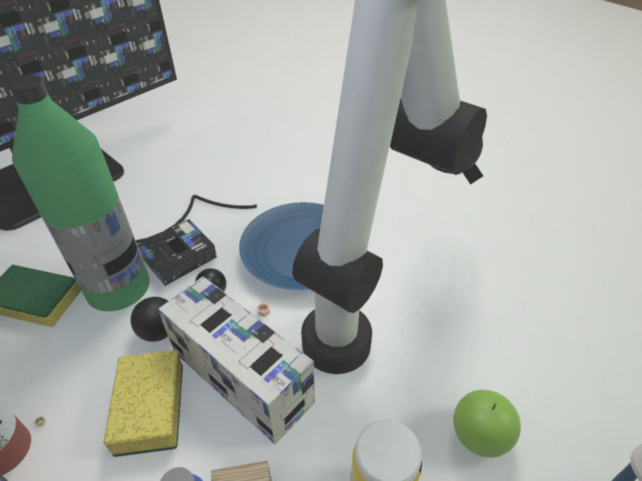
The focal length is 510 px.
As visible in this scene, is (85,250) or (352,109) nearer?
(352,109)

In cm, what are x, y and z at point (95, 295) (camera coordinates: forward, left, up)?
(66.1, 29.4, -7.2)

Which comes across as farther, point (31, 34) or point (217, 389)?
point (31, 34)

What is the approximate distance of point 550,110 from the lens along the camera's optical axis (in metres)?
1.042

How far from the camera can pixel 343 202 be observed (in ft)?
1.537

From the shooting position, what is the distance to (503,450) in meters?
0.508

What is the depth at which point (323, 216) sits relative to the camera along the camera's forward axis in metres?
0.496

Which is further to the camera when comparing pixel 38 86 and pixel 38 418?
pixel 38 418

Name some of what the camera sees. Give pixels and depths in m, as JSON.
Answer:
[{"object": "box", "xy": [241, 357], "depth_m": 0.527}, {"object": "sponge", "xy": [144, 404], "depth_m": 0.551}, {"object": "bottle", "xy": [76, 199], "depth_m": 0.553}]

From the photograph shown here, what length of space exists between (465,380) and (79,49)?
76.1 cm

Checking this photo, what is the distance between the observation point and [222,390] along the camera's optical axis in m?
0.575

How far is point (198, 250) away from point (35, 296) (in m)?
0.218

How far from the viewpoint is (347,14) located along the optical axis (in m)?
1.418

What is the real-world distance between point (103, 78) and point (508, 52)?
3.034 feet

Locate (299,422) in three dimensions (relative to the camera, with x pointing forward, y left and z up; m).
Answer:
(0.571, 0.024, -0.205)

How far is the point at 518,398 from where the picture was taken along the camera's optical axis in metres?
0.588

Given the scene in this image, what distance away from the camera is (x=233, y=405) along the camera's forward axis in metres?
0.581

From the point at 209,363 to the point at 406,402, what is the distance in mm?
230
